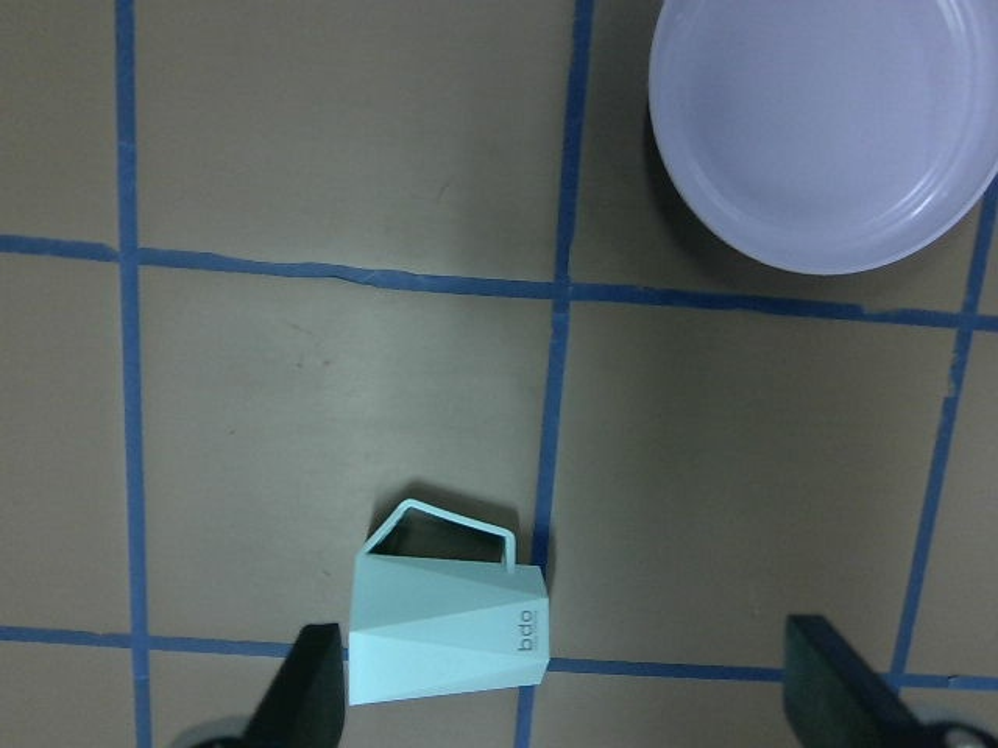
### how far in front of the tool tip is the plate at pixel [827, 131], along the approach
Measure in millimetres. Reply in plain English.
Looks like 258 millimeters.

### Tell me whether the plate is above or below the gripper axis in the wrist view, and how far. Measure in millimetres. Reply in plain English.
Approximately 164 millimeters up.

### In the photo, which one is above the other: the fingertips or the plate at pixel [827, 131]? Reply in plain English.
The plate at pixel [827, 131] appears above the fingertips in the photo.

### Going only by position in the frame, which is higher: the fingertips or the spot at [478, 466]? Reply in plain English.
The spot at [478, 466] is higher in the frame.

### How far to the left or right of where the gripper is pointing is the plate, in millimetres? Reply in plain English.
It comes to 164 millimeters right.

